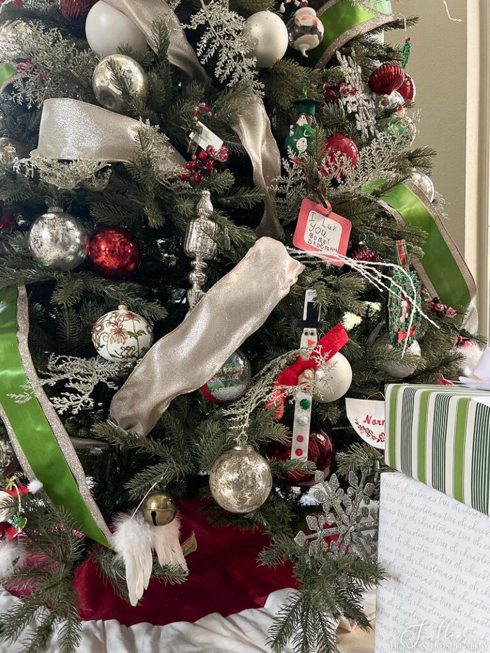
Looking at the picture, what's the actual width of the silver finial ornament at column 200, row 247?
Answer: 40 millimeters
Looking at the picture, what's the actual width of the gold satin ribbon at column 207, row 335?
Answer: 66 millimeters
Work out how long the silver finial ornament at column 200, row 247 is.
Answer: 145 millimeters
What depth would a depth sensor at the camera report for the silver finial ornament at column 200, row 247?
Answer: 938 millimeters
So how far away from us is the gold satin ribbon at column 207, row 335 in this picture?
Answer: 892 millimeters
